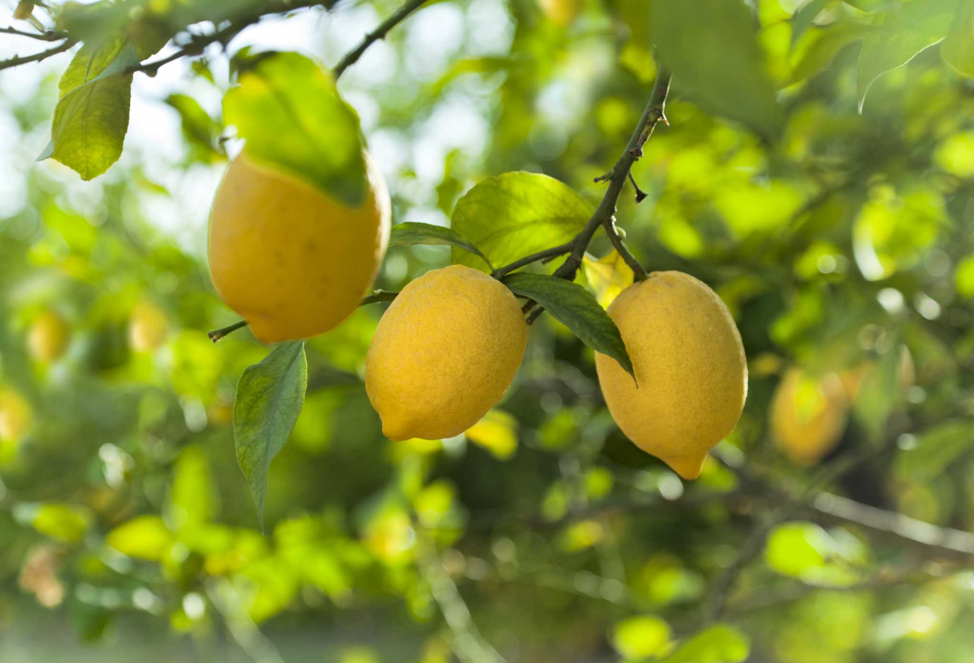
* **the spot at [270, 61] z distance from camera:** 32.4cm
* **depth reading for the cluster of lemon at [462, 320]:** 42.0cm
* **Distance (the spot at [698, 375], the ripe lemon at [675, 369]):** 1.0cm
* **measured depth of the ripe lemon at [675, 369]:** 44.5cm
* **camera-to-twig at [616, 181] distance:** 44.9cm
